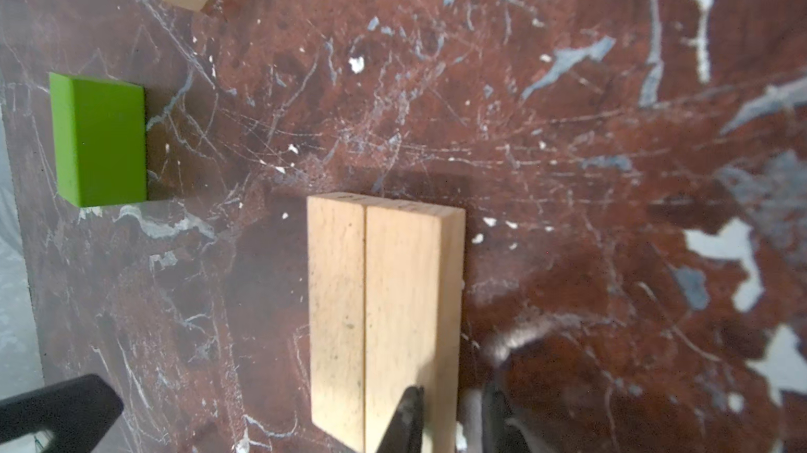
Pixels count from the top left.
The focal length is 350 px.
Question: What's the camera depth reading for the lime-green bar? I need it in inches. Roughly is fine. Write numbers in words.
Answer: Seven inches

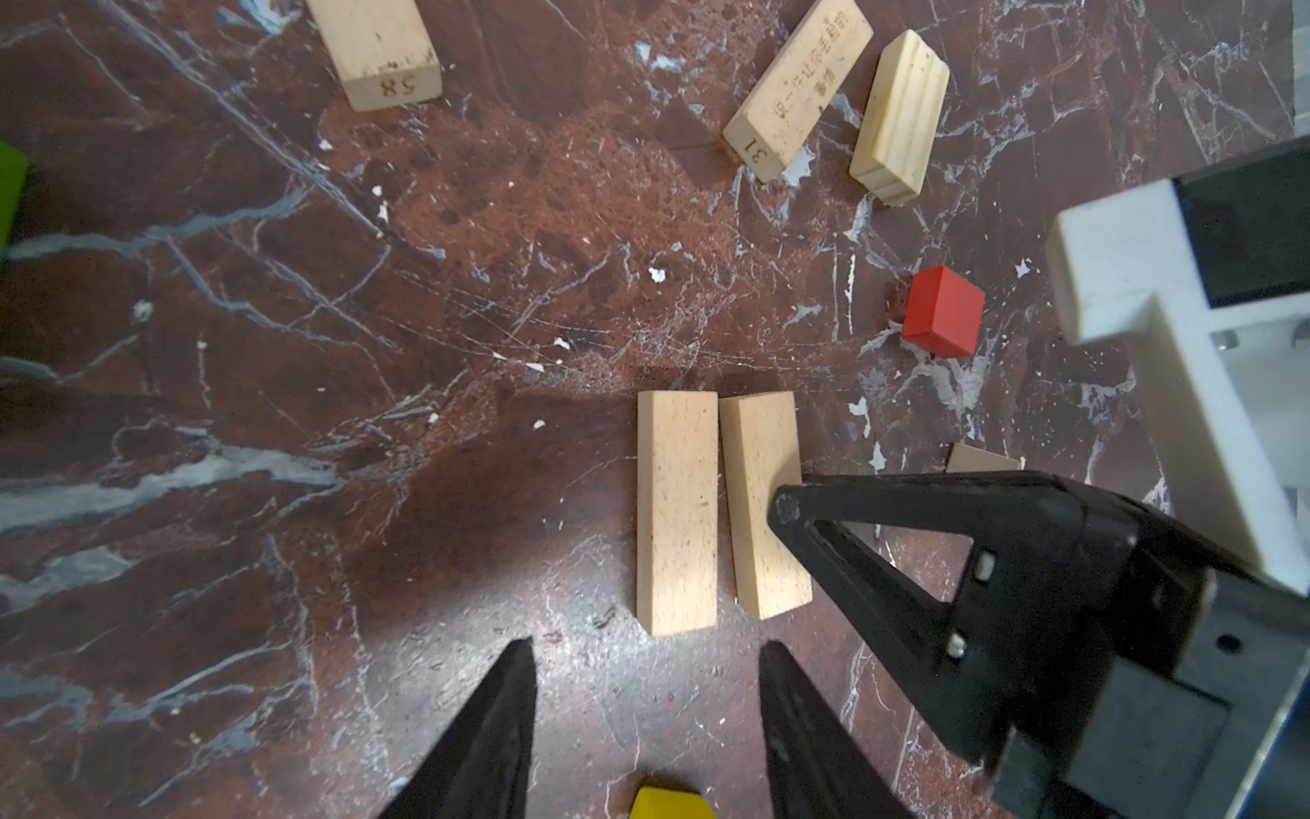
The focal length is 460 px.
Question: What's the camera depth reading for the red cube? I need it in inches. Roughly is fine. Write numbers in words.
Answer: Eight inches

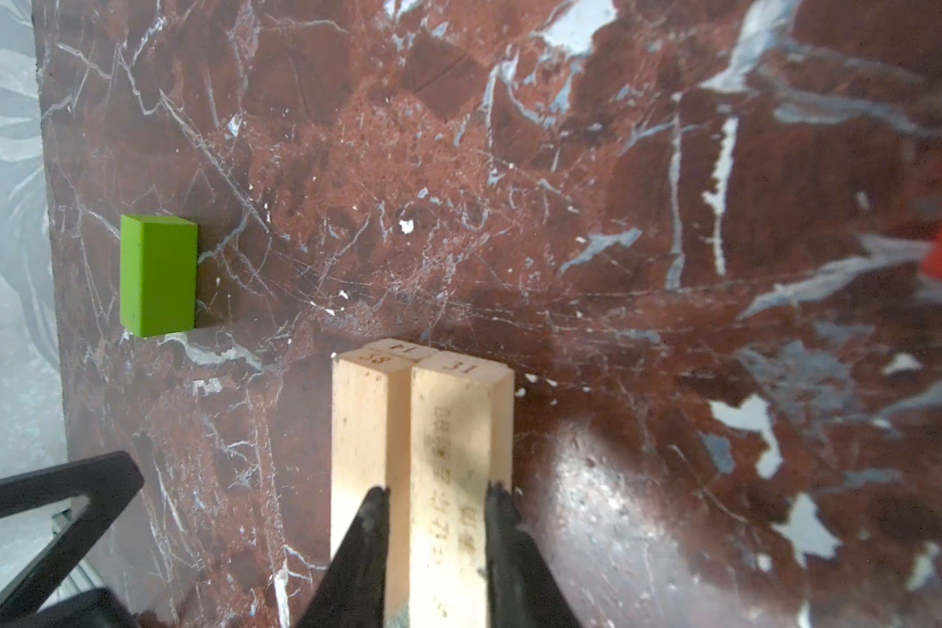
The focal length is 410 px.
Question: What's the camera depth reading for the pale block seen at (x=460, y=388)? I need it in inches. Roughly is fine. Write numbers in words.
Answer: Four inches

